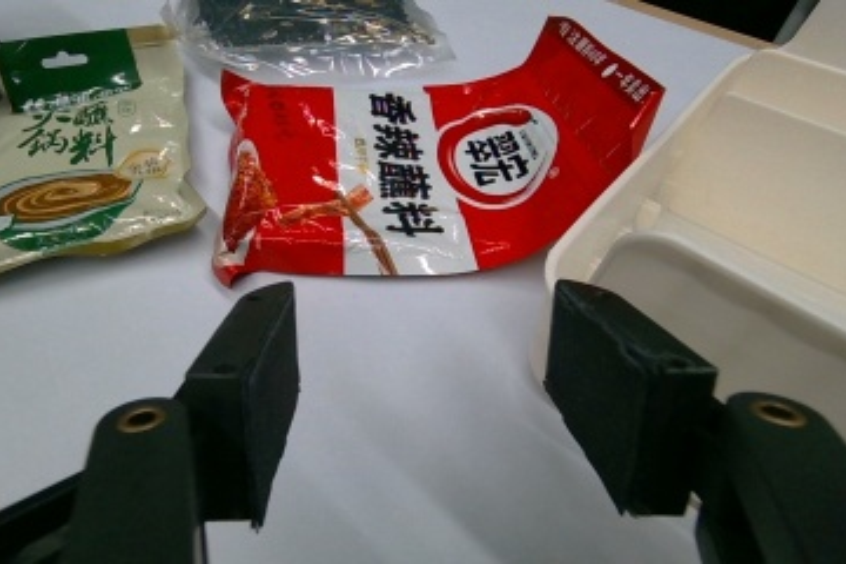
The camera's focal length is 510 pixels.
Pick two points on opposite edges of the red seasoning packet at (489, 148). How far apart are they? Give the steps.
Actual size ~ 17.6 cm
Endpoints: (230, 190), (653, 123)
Size in pixels = sqrt((653 - 230)**2 + (190 - 123)**2) = 428 px
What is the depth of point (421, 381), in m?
0.19
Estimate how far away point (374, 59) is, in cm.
33.2
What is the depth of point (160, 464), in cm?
5.8
